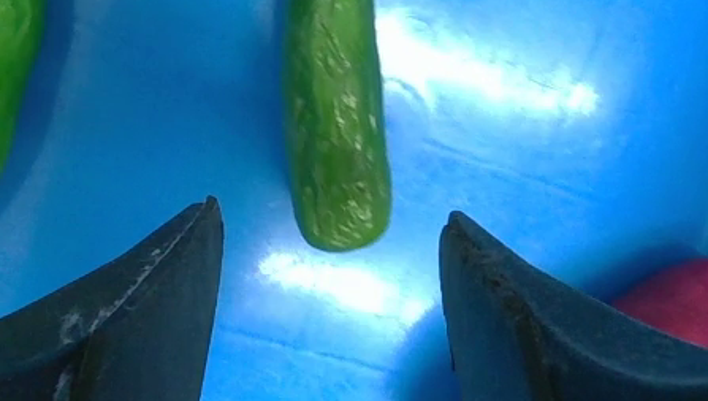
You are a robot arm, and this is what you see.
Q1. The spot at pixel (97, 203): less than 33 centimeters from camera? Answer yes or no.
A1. yes

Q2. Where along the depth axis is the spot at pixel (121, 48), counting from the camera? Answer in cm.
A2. The depth is 18.6 centimeters.

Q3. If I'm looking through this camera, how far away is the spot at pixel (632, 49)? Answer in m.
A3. 0.208 meters from the camera.

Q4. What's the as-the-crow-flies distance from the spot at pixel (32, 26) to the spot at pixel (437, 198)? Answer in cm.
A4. roughly 12.4 centimeters

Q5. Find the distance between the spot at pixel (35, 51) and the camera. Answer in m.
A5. Approximately 0.171 meters.

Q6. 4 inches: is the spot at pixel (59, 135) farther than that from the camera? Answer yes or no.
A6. yes

